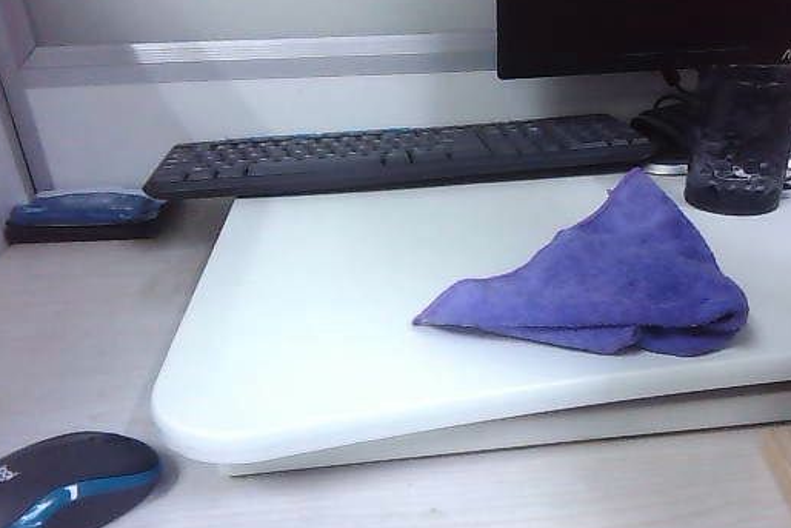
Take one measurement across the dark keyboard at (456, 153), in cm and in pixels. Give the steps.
Real size ≈ 43.7 cm
Endpoints: (153, 174), (648, 141)
Size in the image = √((648 - 153)² + (174 - 141)²) = 496 px
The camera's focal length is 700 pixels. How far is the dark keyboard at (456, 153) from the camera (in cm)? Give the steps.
Distance from the camera = focal length × real size / size in the image = 700 × 43.7 / 496 = 61.7 cm
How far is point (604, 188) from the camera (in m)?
0.608
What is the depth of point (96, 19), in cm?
67.8
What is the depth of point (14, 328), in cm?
51.8
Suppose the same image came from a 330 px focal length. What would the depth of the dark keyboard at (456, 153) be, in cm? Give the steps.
Distance from the camera = focal length × real size / size in the image = 330 × 43.7 / 496 = 29.1 cm
